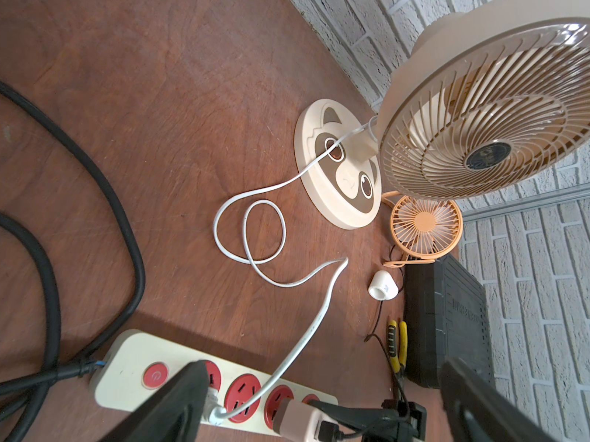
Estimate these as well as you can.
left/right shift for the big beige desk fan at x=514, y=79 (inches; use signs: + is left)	-6.3
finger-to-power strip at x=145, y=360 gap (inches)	6.3
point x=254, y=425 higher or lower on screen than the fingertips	lower
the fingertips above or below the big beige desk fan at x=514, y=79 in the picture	below
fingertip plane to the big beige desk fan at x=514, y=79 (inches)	7.0
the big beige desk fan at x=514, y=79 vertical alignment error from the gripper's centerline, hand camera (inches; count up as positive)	+3.9
